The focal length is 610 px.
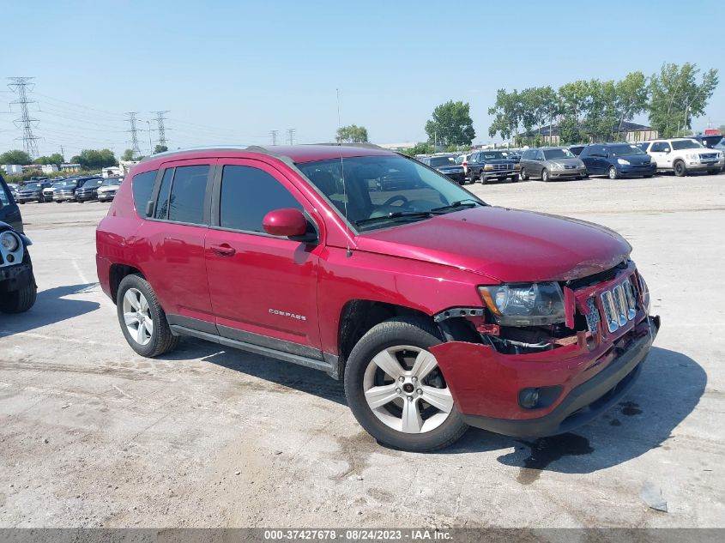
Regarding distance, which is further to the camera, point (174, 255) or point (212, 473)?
point (174, 255)

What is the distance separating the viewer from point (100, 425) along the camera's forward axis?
4.33 metres

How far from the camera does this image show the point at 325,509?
3156 mm

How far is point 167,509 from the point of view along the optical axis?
3.25 metres

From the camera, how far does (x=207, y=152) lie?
4938mm

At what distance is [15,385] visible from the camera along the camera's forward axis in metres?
5.25

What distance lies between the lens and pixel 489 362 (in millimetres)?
3193

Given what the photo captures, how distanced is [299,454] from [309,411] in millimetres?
644

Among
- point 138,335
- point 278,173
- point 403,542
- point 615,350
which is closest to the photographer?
point 403,542

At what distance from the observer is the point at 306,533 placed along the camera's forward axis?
298 centimetres

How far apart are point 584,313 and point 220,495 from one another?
2.22 meters

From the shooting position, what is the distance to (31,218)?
88.4ft

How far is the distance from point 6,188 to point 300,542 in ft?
29.7

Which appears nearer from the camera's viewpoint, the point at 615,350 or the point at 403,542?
the point at 403,542

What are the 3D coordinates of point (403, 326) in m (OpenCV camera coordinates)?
(0.24, 0.32, 3.50)

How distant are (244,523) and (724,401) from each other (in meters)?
3.26

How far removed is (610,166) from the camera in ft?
92.0

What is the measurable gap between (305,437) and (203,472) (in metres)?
0.69

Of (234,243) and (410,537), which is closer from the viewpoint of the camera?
(410,537)

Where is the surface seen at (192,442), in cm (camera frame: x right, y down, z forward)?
(-112, 112, 401)

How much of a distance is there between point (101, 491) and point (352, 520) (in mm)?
1482

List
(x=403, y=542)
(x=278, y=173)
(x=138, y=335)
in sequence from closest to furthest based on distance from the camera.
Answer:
(x=403, y=542) < (x=278, y=173) < (x=138, y=335)

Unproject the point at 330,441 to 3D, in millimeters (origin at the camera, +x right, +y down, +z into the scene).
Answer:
(-204, 1092, 3922)
